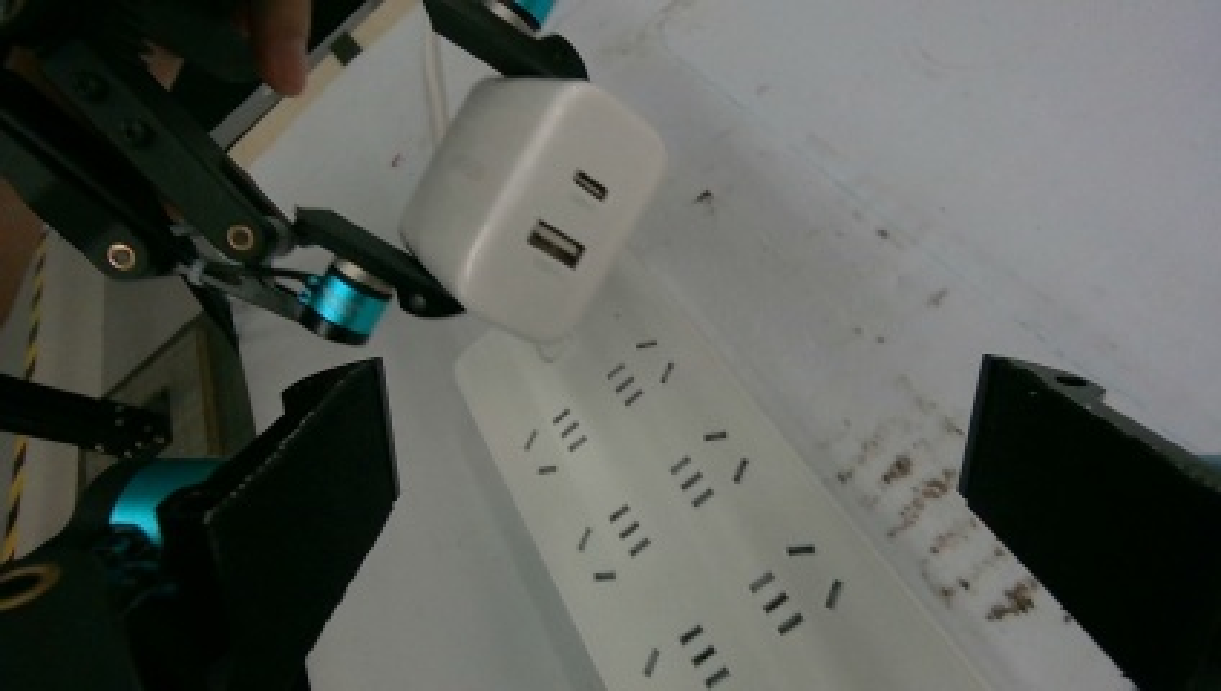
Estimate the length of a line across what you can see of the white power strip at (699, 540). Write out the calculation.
True size ≈ 8.5 cm
Edge pixels: (581, 638), (799, 459)
Apparent size = √((799 − 581)² + (638 − 459)²) = 282 px
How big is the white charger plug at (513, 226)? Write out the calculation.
True size ≈ 4.5 cm
Edge pixels: (467, 309), (591, 88)
Apparent size = √((591 − 467)² + (309 − 88)²) = 253 px
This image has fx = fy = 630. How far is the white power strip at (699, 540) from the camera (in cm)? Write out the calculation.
Distance = focal length × true size ÷ apparent size = 630 × 8.5 ÷ 282 = 19.0 cm
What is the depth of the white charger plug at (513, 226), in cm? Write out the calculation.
Distance = focal length × true size ÷ apparent size = 630 × 4.5 ÷ 253 = 11.2 cm
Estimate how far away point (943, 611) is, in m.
0.176
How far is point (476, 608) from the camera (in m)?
0.241
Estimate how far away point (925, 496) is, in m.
0.189
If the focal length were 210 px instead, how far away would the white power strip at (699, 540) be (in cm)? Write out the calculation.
Distance = focal length × true size ÷ apparent size = 210 × 8.5 ÷ 282 = 6.3 cm
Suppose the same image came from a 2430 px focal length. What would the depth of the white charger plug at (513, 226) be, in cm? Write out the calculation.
Distance = focal length × true size ÷ apparent size = 2430 × 4.5 ÷ 253 = 43.2 cm
